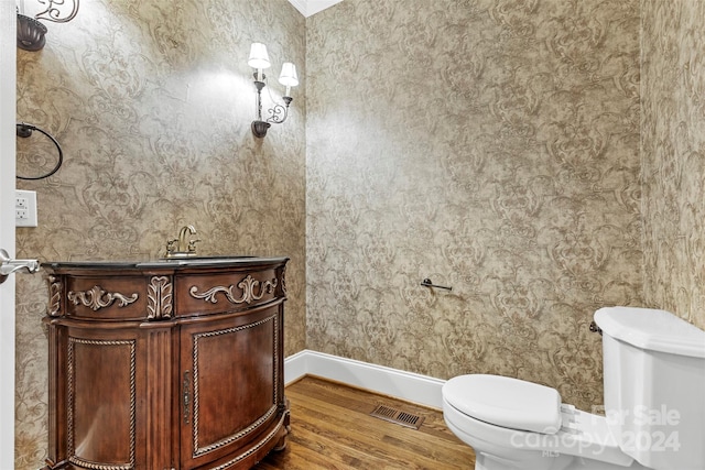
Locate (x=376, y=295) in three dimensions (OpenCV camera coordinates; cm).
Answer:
(16, 42, 229)

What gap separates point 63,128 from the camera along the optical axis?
4.31 ft

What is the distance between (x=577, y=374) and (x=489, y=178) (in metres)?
1.13

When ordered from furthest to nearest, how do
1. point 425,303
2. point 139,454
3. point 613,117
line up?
point 425,303
point 613,117
point 139,454

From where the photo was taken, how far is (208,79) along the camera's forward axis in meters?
1.86

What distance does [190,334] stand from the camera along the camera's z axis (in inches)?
46.7

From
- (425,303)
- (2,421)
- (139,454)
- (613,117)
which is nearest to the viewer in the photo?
(2,421)

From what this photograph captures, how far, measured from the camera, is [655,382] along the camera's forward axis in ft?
3.25

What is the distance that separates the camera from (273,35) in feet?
7.48

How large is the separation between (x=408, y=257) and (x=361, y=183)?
613mm

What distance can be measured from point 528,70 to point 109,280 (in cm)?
219

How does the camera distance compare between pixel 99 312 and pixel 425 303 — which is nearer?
pixel 99 312

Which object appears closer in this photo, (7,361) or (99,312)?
(7,361)

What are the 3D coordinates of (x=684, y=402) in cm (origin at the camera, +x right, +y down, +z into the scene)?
(97, 49, 96)

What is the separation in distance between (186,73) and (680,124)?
2.20 metres

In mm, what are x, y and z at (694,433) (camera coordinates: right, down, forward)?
(1002, 581, 969)

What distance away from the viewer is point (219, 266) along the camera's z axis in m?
1.24

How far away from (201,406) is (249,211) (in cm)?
118

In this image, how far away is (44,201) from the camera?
1264mm

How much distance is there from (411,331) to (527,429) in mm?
1044

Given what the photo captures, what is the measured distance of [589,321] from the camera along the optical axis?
66.3 inches

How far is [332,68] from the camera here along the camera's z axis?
97.2 inches

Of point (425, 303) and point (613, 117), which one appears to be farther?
point (425, 303)
